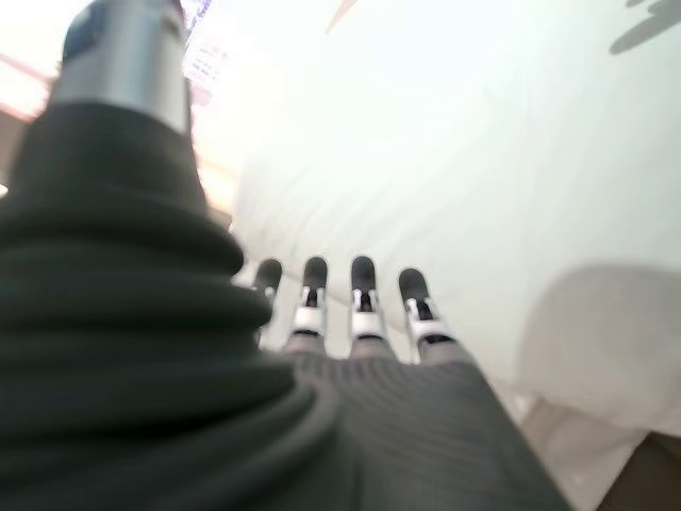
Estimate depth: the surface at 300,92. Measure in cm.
71.2 centimeters.

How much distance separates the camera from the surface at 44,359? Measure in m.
It's about 0.045 meters away.

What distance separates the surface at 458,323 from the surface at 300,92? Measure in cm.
Looks like 61.6 centimeters.

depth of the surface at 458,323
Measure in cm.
The depth is 31.1 centimeters.

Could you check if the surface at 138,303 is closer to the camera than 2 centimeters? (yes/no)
No

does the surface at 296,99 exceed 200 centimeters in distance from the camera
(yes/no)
No

